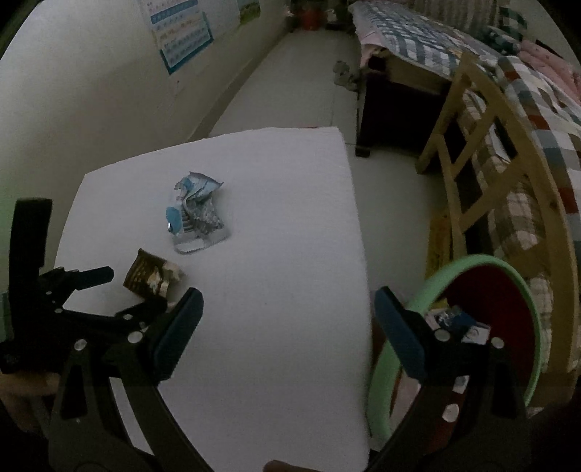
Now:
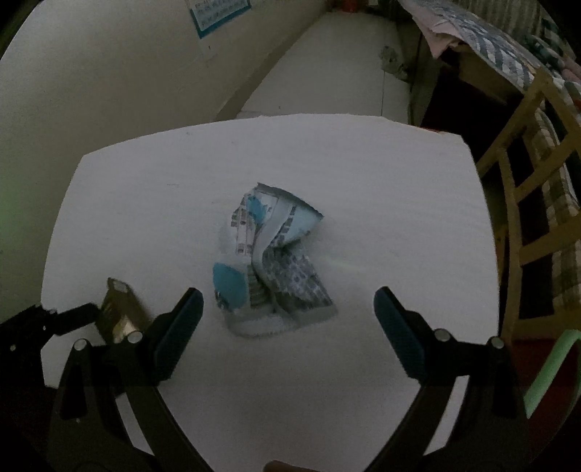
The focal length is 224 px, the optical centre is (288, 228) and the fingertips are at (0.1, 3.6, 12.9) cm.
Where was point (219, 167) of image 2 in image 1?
[177, 171]
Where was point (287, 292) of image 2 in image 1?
[198, 218]
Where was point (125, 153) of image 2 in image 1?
[118, 169]
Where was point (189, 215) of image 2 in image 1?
[159, 198]
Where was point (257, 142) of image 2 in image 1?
[197, 154]
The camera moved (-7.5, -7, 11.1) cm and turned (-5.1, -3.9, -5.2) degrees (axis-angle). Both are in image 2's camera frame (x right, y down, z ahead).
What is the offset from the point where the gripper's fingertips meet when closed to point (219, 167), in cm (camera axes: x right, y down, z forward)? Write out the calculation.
In image 1: (177, 171)
Lens distortion: too large to triangulate
Estimated depth ~ 17.8 cm
Right of the camera ~ -5.8 cm
Down from the camera ~ -5.1 cm
Offset = (right, down, depth) - fingertips = (-5.8, -5.1, 17.8) - (0.1, 3.6, 12.9) = (-5.9, -8.7, 4.9) cm
If I closed now, would that point be between the fingertips? no
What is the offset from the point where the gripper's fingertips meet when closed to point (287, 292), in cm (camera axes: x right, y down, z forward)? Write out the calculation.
In image 1: (198, 218)
Lens distortion: small
Without the rotation = (198, 218) rotated by (5.1, 3.9, 5.2) degrees = (217, 191)
Disparity in y = 191 - 292 = -101 px
Pixels from centre = 191 - 228 = -37 px
Depth = (focal length * move down - pixels from centre * move ahead) / disparity = (224 * (-7) - (-37) * 11.1) / (-101) = (-1568 - (-410.7)) / (-101) = -1157.3 / (-101) = 11.5 cm
Right of the camera = (x - centre x) * depth / focal length = (287 - 288) * 11.5 / 224 = -0.1 cm
Down from the camera = (y - centre y) * depth / focal length = (292 - 228) * 11.5 / 224 = 3.3 cm
Offset = (right, down, depth) - fingertips = (-0.1, 3.3, 11.5) - (0.1, 3.6, 12.9) = (-0.2, -0.3, -1.4) cm
If I closed now, would that point be between the fingertips? yes
